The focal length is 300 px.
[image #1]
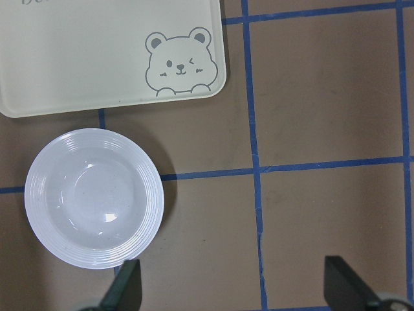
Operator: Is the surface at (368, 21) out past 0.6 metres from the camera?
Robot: No.
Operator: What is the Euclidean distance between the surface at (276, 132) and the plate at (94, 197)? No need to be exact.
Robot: 0.32 metres.
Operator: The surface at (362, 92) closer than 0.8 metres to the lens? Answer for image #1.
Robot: Yes.
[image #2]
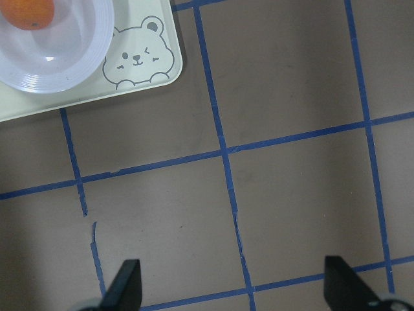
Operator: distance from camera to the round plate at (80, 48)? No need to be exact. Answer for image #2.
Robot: 0.47 metres.
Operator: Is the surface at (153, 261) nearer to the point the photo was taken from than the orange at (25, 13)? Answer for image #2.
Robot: No.
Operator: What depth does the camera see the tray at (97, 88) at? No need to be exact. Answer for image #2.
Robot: 0.48 metres.
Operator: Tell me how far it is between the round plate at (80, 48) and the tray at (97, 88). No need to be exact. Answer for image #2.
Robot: 0.07 metres.
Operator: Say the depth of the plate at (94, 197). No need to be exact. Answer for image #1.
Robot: 0.50 metres.
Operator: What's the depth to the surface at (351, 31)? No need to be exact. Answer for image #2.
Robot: 0.47 metres.
